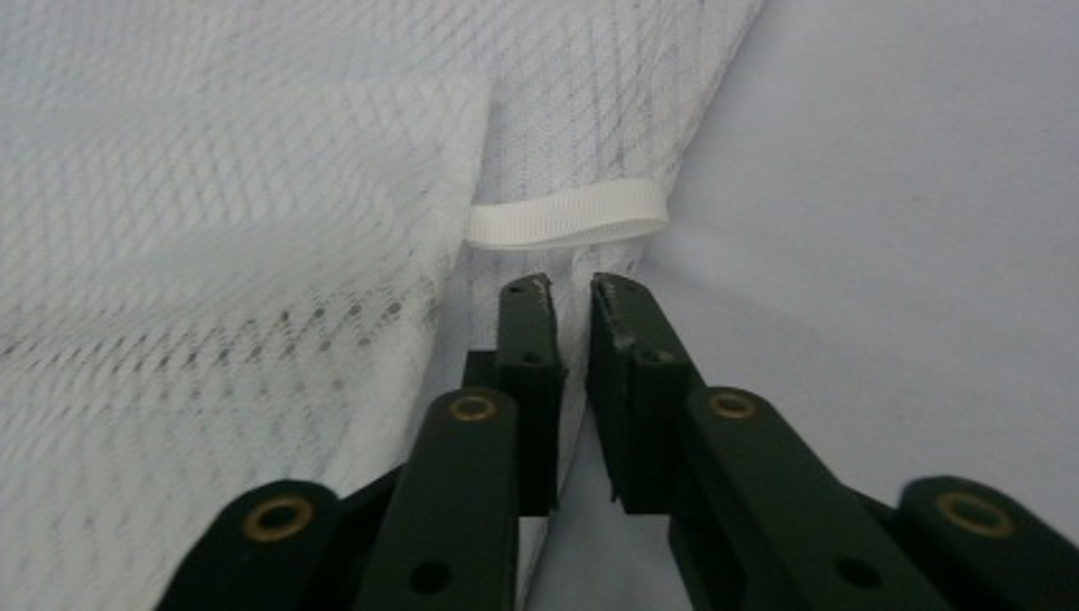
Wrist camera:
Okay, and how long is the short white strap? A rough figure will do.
Roughly 4 centimeters at its longest.
